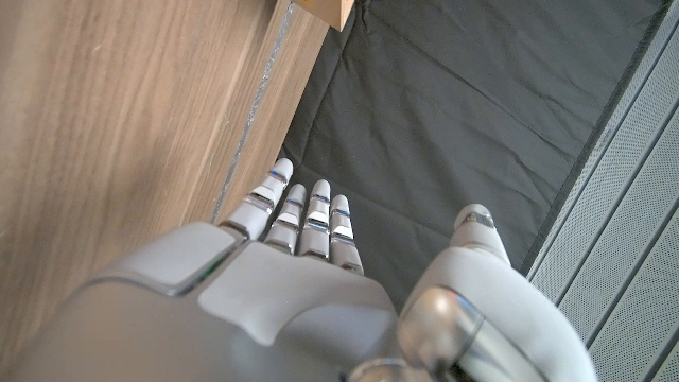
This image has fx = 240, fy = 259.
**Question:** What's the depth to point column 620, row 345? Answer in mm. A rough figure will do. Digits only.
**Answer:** 1001

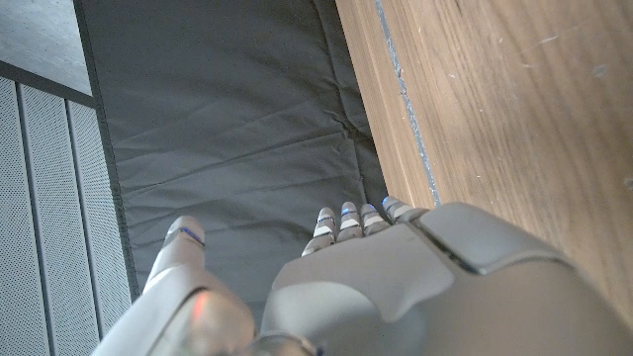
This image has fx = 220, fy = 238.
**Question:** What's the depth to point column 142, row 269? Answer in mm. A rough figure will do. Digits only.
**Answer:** 697

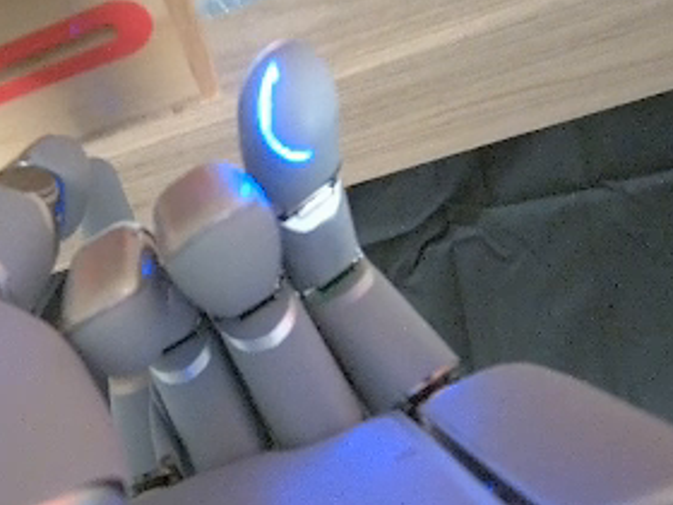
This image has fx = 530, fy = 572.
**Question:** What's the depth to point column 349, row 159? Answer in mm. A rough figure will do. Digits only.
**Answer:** 482

